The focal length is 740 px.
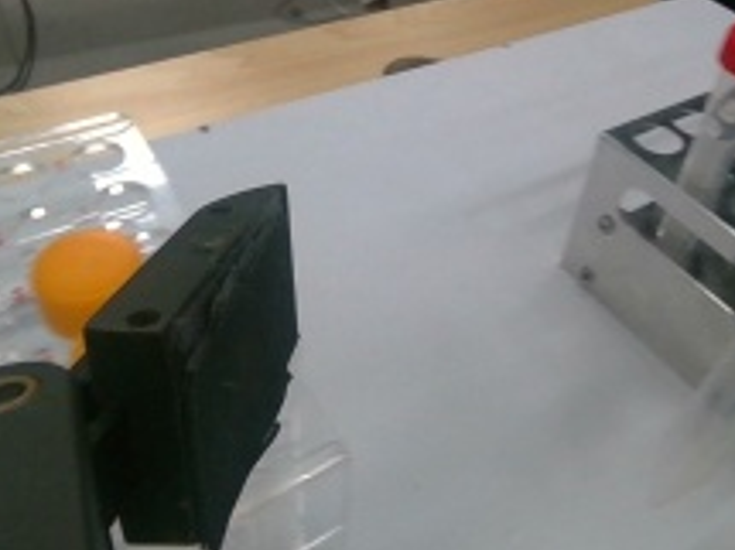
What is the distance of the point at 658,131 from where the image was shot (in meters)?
0.28

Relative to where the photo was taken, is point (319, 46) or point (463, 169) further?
point (319, 46)

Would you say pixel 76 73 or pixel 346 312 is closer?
pixel 346 312

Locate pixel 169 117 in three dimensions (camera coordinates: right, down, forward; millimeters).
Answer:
(-109, -88, 425)

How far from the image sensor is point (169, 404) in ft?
0.23

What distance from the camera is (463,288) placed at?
316 millimetres

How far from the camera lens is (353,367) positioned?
28.6 centimetres

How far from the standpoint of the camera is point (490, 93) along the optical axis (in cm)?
42.1

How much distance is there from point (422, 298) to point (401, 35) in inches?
10.21

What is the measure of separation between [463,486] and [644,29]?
37.4cm

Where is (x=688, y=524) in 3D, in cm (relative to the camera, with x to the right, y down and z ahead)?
(10.9, 8.5, 24.5)

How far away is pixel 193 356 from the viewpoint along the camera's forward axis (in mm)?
73

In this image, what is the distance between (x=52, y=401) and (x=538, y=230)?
296 millimetres

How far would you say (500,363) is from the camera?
11.38 inches

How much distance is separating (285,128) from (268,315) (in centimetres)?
31.0

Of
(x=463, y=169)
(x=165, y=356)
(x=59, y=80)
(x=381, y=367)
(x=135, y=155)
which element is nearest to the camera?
(x=165, y=356)

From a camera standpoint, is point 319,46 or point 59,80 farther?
point 59,80

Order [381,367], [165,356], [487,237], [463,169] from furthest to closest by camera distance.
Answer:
[463,169] → [487,237] → [381,367] → [165,356]

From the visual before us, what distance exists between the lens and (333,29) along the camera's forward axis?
0.51 m

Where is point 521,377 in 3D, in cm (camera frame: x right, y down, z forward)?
(6.0, 3.9, 28.5)

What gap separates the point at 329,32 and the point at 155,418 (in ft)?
1.53

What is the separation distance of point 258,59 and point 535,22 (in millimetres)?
208

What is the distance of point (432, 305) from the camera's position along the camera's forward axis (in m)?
0.31
